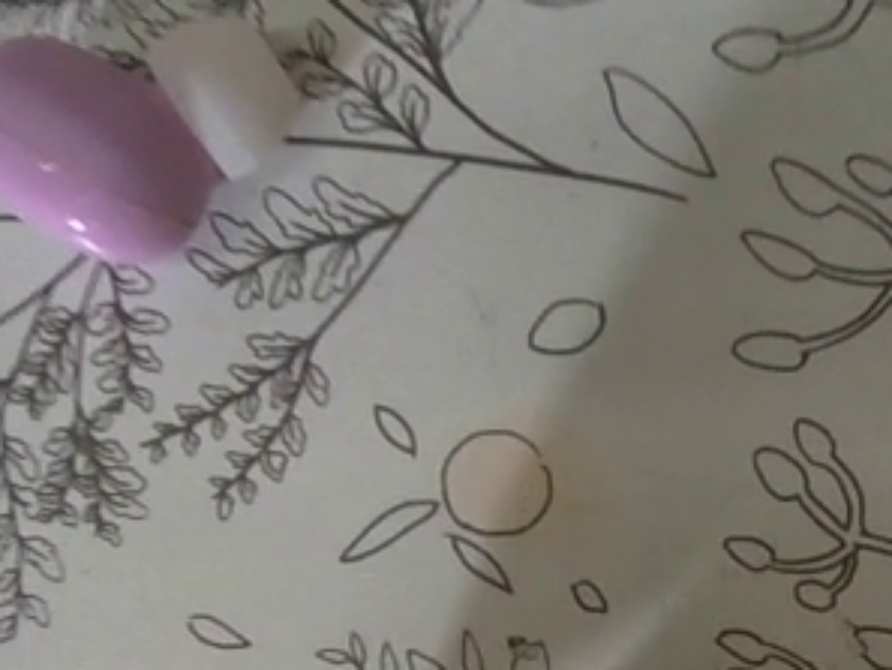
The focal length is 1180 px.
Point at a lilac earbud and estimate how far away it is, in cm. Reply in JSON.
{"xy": [100, 157], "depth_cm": 8.6}
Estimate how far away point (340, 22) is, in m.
0.10
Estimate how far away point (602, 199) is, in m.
0.09
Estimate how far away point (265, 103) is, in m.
0.09
